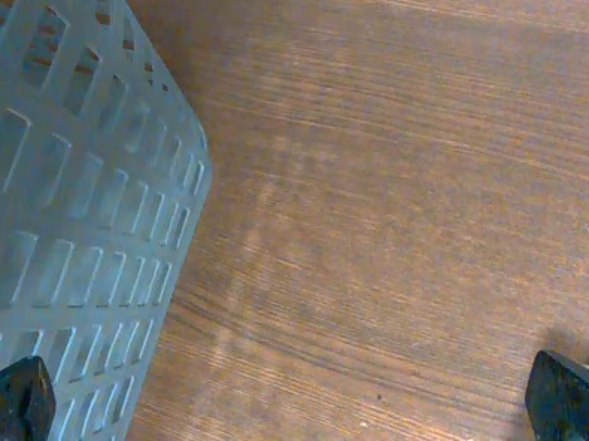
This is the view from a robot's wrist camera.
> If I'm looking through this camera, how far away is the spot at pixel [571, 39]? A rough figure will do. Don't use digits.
Three hundred thirty-four millimetres.
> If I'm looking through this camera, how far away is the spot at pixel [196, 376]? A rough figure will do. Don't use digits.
Three hundred forty-two millimetres.
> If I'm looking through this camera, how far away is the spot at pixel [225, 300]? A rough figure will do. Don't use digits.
Three hundred forty-eight millimetres.
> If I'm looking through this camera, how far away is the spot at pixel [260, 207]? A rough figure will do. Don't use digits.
Three hundred fifty-eight millimetres.
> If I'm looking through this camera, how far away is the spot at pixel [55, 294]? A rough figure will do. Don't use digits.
One hundred ninety-six millimetres.
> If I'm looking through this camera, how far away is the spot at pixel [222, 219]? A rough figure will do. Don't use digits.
Three hundred sixty-two millimetres.
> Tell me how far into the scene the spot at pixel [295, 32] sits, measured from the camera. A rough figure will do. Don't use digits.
Three hundred eighty-two millimetres.
